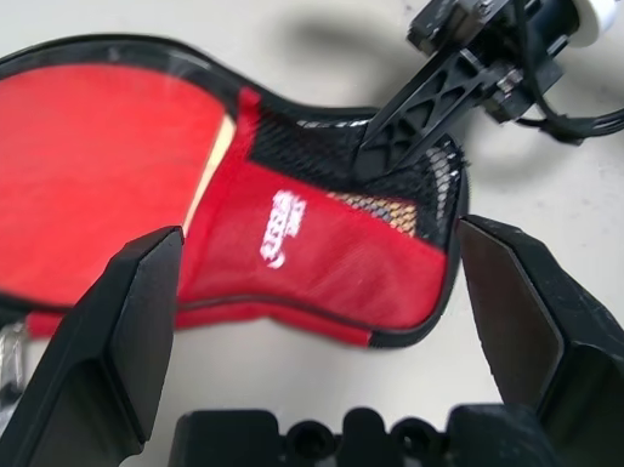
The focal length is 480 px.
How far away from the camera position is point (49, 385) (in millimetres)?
73

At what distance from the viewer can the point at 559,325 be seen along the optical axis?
0.281 feet

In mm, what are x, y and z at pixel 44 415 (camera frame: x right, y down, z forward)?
(-40, 27, 70)

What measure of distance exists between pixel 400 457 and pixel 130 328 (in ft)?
0.18

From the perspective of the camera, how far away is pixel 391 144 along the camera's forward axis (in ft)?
0.79

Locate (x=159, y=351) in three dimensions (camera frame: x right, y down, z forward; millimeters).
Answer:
(-33, 26, 104)

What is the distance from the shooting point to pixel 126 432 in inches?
3.47

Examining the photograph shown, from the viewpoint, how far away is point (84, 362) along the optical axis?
0.08 meters

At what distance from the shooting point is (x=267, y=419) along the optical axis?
2.62 inches

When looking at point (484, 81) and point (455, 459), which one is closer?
point (455, 459)

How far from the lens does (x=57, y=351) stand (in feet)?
0.26

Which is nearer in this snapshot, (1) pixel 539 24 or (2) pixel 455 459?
(2) pixel 455 459

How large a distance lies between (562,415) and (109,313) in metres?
0.08

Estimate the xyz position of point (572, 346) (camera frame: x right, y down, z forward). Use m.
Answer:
(0.043, 0.019, 0.082)

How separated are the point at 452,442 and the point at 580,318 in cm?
3.9

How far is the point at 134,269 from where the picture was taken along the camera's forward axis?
0.10m

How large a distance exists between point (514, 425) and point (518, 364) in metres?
0.03

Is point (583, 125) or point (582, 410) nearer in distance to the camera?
point (582, 410)

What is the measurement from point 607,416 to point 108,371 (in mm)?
81

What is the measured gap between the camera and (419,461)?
0.06 m
